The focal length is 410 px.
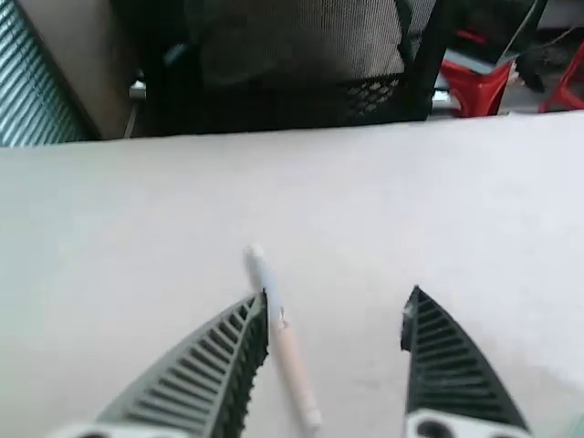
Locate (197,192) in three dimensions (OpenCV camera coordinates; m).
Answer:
(-0.086, -0.025, 0.374)

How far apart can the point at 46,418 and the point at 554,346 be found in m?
0.321

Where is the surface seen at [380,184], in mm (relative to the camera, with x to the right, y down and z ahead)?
(81, -32, 380)

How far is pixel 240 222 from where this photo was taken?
348 mm

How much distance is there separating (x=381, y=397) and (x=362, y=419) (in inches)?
0.70

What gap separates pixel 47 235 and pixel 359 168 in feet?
0.912

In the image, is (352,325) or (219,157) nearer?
(352,325)

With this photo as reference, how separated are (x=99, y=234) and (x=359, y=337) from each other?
0.224 m

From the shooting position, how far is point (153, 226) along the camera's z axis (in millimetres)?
346

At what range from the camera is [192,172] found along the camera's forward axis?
392mm

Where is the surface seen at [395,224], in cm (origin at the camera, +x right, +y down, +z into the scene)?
(8.7, 0.4, 34.6)

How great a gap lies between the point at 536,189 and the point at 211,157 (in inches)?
11.98

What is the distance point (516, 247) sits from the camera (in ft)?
1.078

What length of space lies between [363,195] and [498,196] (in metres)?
0.120

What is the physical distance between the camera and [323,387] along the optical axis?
0.253 m

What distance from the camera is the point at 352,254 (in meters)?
0.324

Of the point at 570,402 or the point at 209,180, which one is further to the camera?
the point at 209,180

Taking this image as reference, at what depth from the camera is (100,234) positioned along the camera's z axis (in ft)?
1.120

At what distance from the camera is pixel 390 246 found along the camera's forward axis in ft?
1.080

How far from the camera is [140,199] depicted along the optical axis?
36.8 centimetres

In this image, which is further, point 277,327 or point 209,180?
point 209,180
